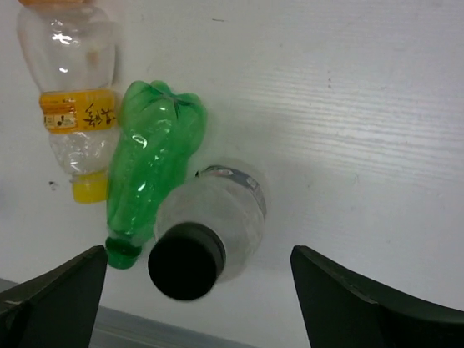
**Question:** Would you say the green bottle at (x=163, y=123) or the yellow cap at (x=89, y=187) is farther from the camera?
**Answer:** the yellow cap

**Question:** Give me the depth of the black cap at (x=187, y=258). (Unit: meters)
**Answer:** roughly 0.127m

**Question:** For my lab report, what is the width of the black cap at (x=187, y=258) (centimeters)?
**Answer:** roughly 3.2cm

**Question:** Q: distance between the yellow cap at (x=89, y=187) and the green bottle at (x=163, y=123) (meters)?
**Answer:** roughly 0.091m

